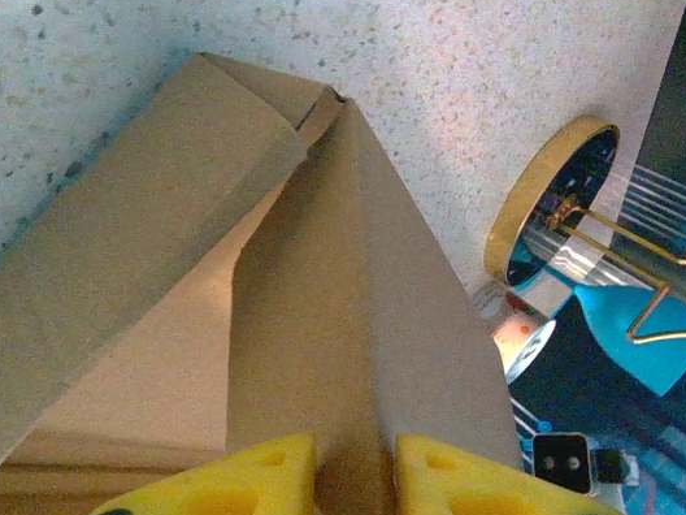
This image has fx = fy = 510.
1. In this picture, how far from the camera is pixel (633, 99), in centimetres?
45.5 cm or so.
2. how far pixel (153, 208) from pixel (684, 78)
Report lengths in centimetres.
51.8 cm
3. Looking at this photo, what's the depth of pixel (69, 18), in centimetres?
12.3 cm.
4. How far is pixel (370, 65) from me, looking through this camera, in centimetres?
It's about 20.3 cm away.
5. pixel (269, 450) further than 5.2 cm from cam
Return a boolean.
True
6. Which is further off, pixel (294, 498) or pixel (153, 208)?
Pixel (153, 208) lies farther out.
